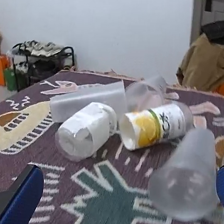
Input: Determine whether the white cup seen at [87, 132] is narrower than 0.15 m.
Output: yes
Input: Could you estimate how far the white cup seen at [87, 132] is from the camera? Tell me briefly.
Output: Looks like 0.359 m.
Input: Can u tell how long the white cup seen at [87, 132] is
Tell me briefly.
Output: I'd guess 0.112 m.
